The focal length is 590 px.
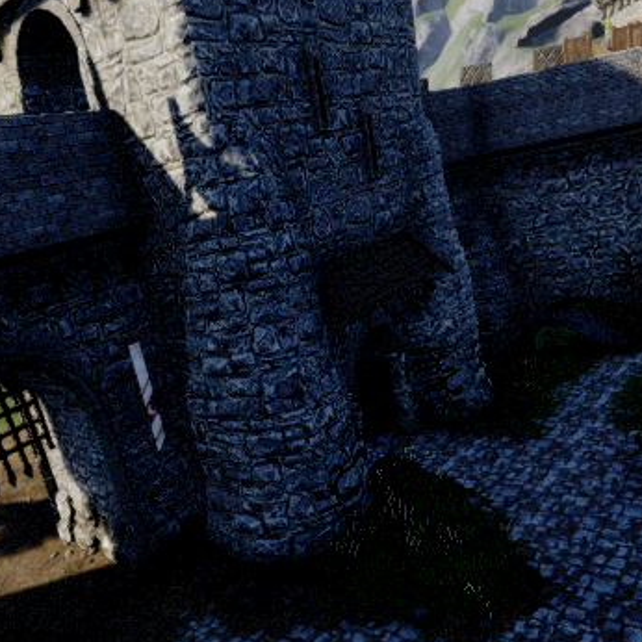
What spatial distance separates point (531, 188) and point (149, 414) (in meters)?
19.2

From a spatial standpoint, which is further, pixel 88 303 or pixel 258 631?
pixel 88 303

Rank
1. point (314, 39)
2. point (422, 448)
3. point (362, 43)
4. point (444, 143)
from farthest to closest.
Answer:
point (444, 143), point (422, 448), point (362, 43), point (314, 39)

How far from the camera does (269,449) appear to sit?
538 inches

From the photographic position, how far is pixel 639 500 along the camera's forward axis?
14525 mm

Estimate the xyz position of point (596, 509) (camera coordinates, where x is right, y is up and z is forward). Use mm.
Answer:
(6400, -4518, 14329)

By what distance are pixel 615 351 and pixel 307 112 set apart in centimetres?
1607

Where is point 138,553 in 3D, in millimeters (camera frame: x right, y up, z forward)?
(-4877, -6218, 14729)

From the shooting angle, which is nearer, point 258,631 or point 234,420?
point 258,631

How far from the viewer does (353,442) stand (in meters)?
15.5

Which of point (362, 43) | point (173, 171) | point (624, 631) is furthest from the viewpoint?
point (362, 43)

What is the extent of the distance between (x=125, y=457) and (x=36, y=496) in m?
8.35

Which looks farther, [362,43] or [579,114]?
[579,114]

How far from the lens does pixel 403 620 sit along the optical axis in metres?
11.7

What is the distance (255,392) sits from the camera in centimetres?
1338

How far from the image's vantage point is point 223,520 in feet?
49.0

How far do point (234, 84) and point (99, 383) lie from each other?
746cm

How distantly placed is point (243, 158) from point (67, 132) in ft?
12.8

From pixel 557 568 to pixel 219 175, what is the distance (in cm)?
1096

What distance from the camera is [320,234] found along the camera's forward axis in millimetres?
15805

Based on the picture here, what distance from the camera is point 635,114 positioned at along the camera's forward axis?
24.9 meters

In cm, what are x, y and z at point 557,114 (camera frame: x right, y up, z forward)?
(886, 769, 2509)

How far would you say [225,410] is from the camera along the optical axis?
45.1 ft
